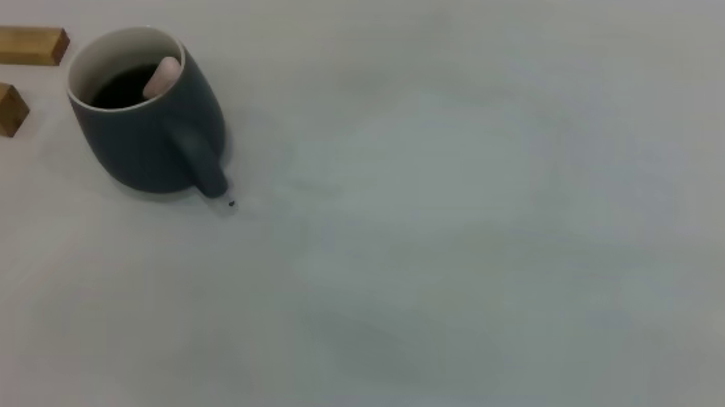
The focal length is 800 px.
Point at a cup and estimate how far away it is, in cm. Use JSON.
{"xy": [148, 131], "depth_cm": 54.8}
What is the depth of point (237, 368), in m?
0.53
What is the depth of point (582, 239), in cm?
56.9
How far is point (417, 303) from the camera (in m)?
0.55
